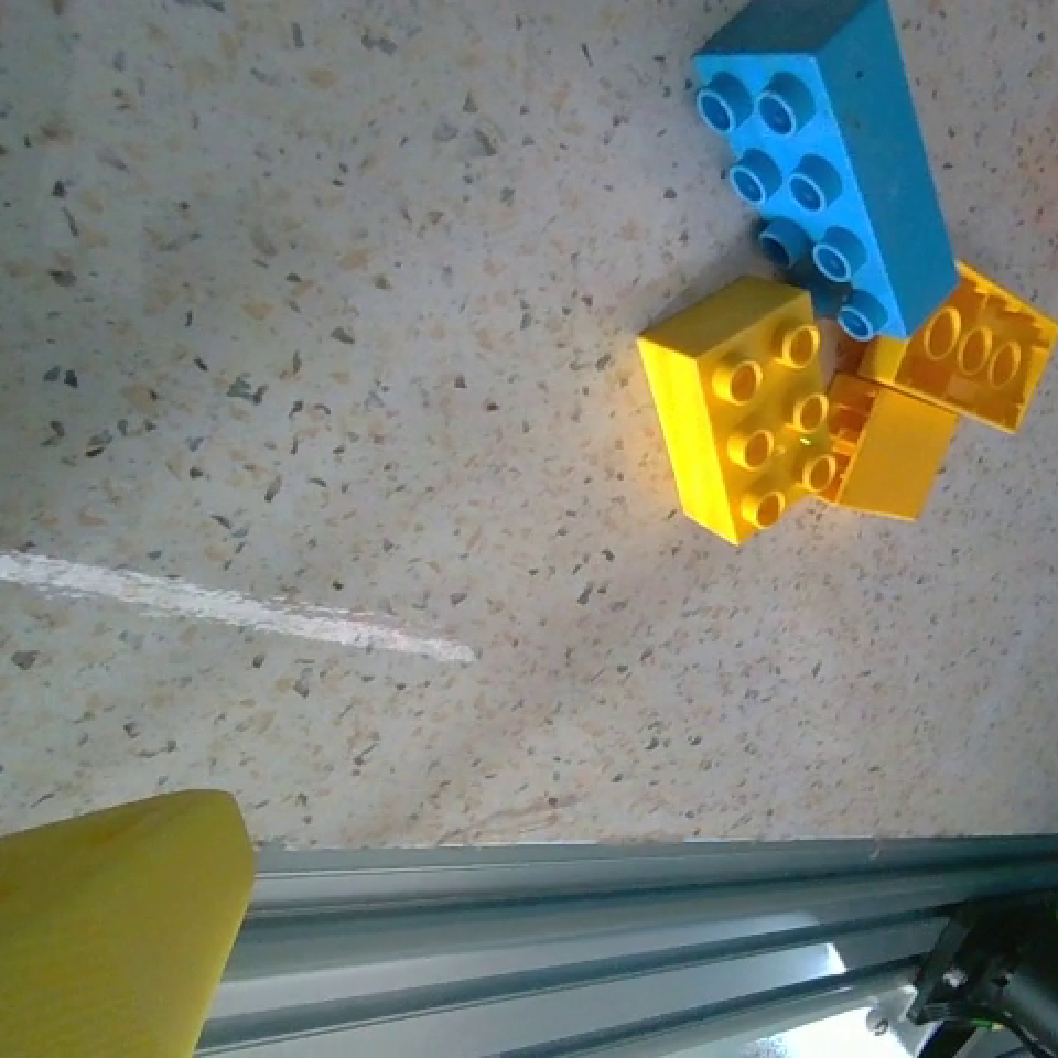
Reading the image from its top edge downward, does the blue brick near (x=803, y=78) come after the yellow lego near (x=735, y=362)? no
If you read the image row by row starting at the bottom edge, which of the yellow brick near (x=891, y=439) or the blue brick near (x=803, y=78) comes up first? the yellow brick
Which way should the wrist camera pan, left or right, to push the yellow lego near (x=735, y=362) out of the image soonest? left
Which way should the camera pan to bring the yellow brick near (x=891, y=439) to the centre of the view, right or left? right
